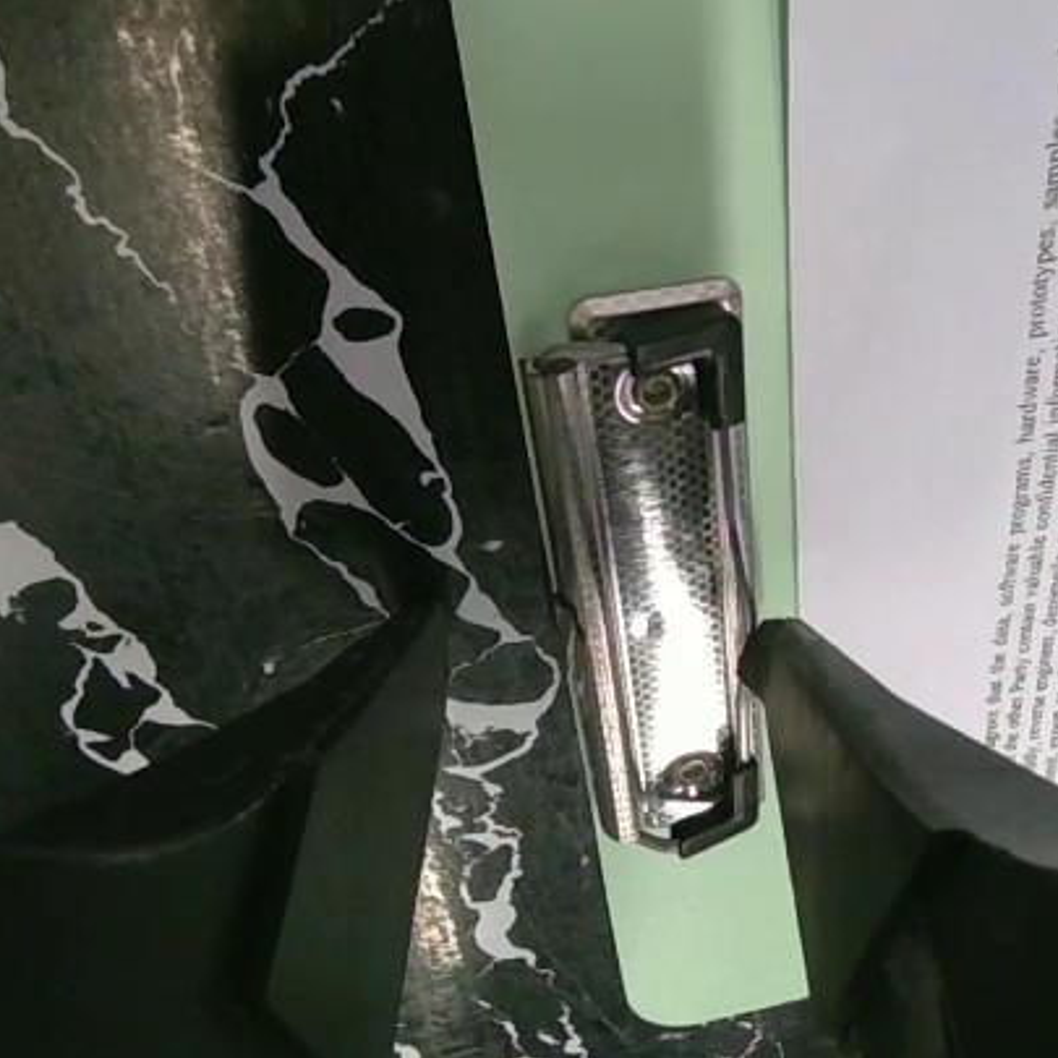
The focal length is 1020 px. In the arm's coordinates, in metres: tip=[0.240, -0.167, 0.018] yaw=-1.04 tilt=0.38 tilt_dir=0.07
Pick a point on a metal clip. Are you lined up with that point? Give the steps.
Metal clip: pixel (638, 400)
Spot straight below the gripper: (610, 640)
Error right in the picture ≈ 0.003 m
Error up in the picture ≈ 0.039 m
Picture right, in the arm's axes = (cos(yaw), sin(yaw)) = (cos(-1.04), sin(-1.04)) = (0.506, -0.862)
Picture up, in the arm's axes = (-sin(yaw), cos(yaw)) = (0.862, 0.506)
Move = error right × picture right + error up × picture up = 0.003 × (0.506, -0.862) + 0.039 × (0.862, 0.506) = (0.035, 0.017) m
Target = tip + move = (0.240, -0.167) + (0.035, 0.017) = (0.275, -0.150) m
Length of the move = √(0.035² + 0.017²) = 0.039 m
Lined up (within 0.02 m)? 0.039 ≥ 0.02, so no
